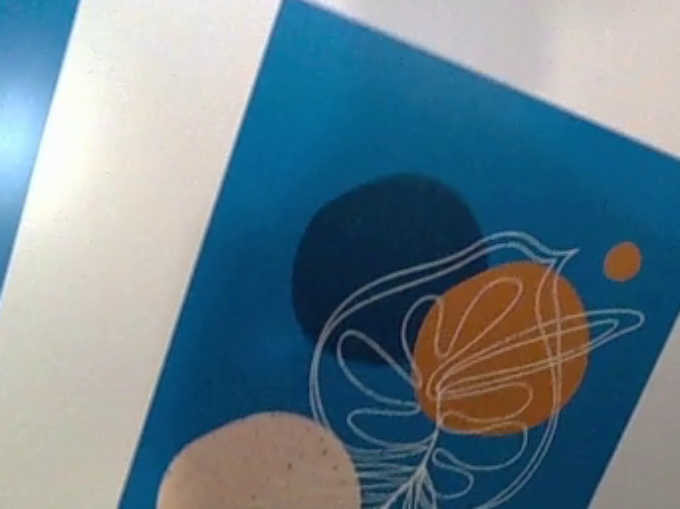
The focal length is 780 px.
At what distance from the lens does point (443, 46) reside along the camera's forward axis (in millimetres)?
575

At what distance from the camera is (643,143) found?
62.7cm

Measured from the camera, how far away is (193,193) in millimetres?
566

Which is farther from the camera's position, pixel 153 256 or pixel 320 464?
pixel 320 464

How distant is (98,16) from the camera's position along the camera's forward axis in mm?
525

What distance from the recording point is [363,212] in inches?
23.41

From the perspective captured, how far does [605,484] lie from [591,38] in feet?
1.312

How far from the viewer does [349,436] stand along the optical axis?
25.24 inches

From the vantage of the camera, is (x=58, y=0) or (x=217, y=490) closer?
(x=58, y=0)

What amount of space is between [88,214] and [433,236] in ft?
0.838

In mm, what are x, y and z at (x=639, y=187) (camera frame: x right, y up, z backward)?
(247, 55, -637)

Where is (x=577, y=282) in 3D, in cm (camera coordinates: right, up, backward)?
(20.0, -2.3, -64.7)

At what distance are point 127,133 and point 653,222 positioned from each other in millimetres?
424

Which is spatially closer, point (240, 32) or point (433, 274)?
point (240, 32)

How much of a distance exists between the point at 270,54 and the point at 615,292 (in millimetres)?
347

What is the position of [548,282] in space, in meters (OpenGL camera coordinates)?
(0.173, -0.023, -0.641)

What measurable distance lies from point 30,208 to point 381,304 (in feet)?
0.869

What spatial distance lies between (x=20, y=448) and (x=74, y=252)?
159 millimetres

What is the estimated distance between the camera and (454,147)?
59.6cm

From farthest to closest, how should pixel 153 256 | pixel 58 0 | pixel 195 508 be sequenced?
pixel 195 508
pixel 153 256
pixel 58 0

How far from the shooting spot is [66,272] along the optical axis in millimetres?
562

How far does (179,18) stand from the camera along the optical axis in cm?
53.5

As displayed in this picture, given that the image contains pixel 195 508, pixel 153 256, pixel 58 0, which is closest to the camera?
pixel 58 0
